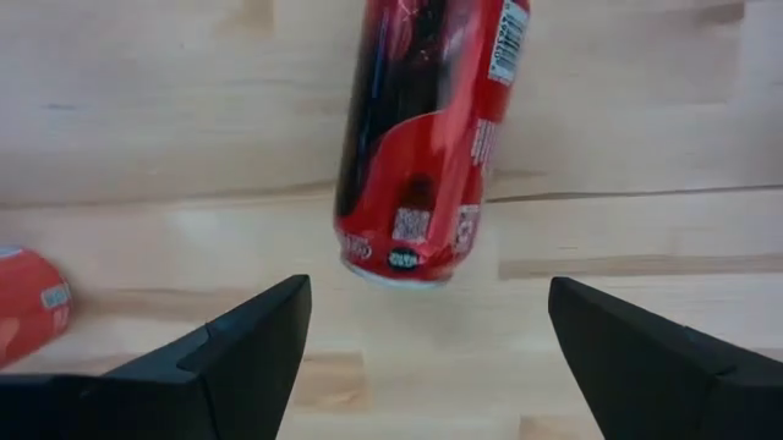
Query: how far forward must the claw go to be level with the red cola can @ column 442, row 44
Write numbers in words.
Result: five centimetres
